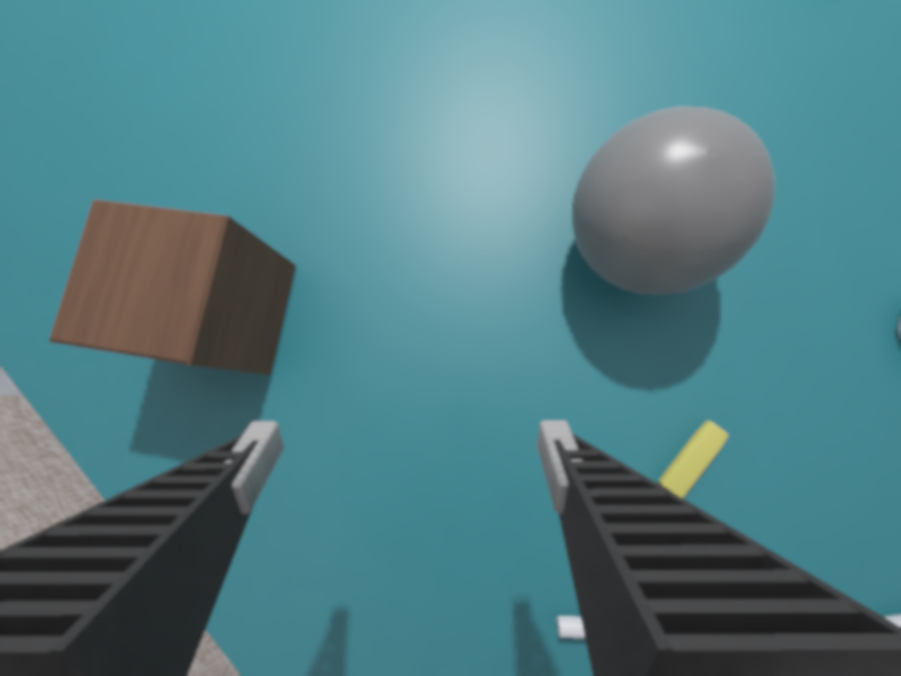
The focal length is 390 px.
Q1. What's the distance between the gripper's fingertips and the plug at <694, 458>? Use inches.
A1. 5.2 in.

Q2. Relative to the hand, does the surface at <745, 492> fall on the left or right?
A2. Right.

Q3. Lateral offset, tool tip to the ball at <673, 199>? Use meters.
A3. 0.078 m right.

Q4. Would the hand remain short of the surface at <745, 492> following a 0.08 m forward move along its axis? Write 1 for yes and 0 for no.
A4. 0

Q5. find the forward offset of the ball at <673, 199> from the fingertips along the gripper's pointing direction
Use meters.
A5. 0.054 m.

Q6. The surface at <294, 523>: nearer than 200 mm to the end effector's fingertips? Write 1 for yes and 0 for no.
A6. 1

